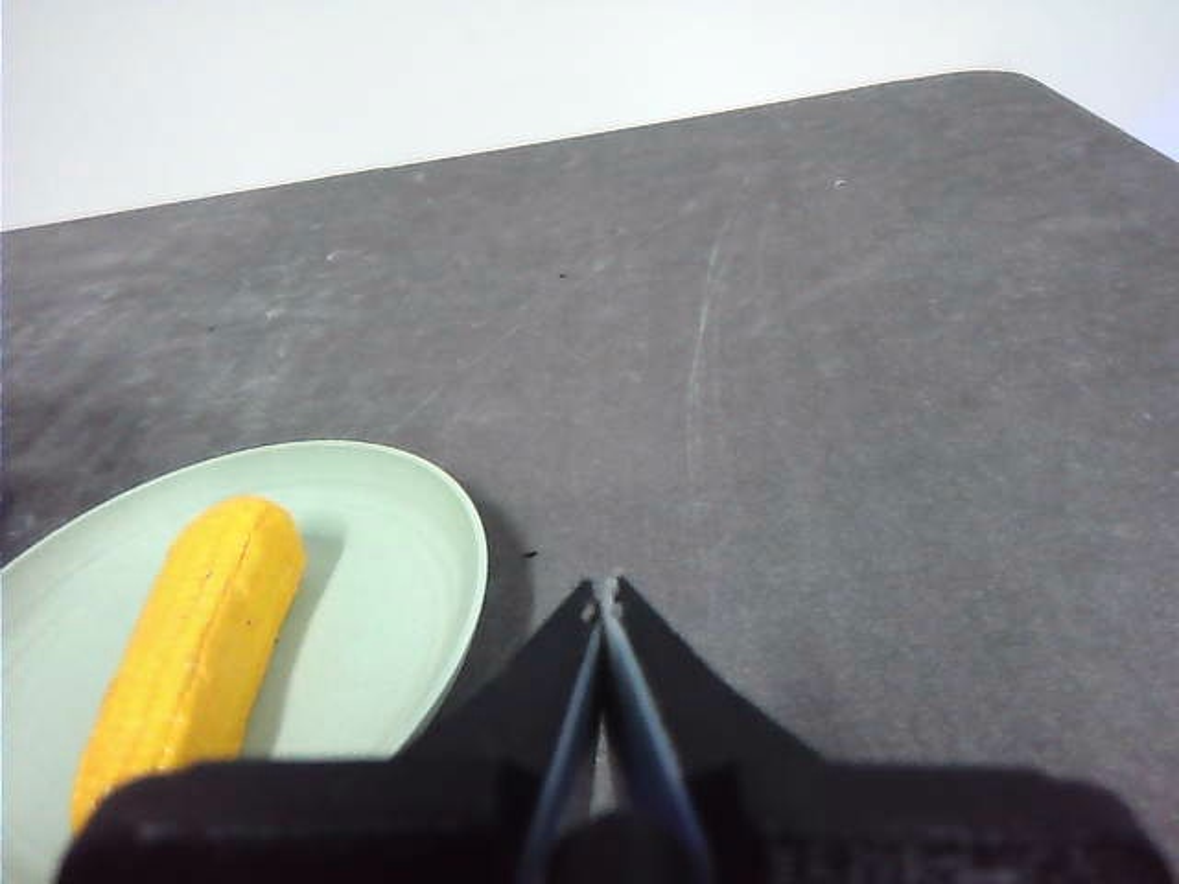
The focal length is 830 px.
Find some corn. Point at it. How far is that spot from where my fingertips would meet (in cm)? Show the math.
Where the fingertips would meet: at (603, 599), depth ≈ 13.4 cm
Corn: at (192, 645), depth ≈ 24.8 cm
Ahead = object depth - fingertip depth = 24.8 - 13.4 = 11.4 cm
Right of the fingertips ≈ -12.2 cm
Down from the fingertips ≈ 3.5 cm
Straight-line distance = √(ahead² + right² + down²) = √(11.4² + (-12.2)² + 3.5²) = 17.1 cm
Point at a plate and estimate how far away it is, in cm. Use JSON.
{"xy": [398, 588], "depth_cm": 30.3}
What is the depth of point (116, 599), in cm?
31.8
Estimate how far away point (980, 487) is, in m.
0.305
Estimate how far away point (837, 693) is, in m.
0.246
